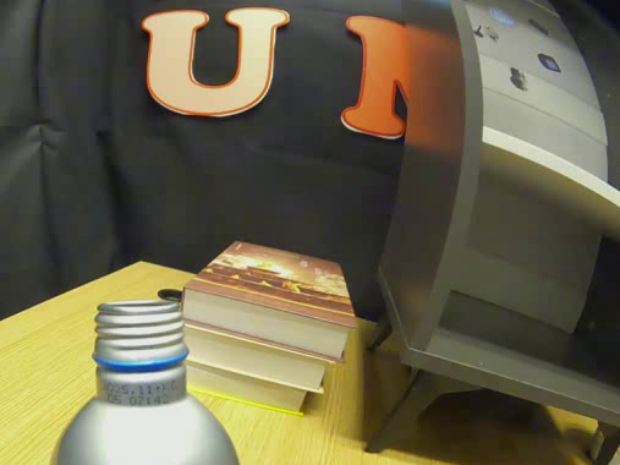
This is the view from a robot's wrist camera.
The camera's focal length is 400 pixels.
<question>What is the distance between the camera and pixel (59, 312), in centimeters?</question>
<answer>Approx. 46.3 cm.</answer>
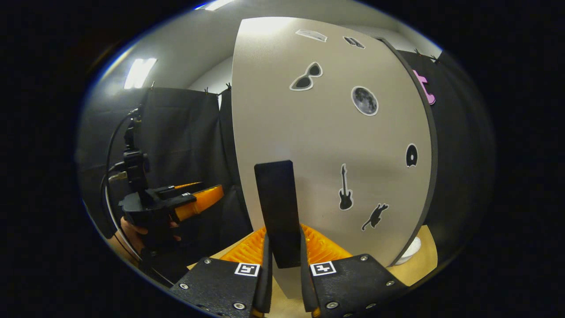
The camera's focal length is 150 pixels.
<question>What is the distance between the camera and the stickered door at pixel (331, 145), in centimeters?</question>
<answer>Approx. 13.6 cm.</answer>
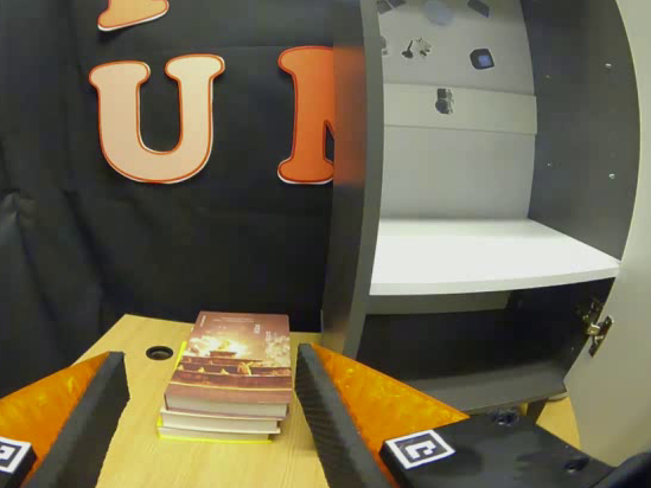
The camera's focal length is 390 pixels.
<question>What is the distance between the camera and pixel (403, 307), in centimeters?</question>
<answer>Approx. 67.7 cm.</answer>
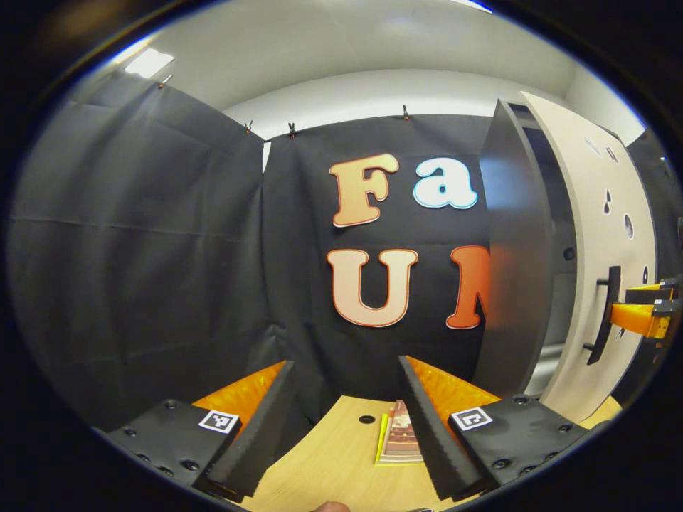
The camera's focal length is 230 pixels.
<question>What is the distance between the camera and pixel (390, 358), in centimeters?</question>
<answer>Approx. 73.2 cm.</answer>
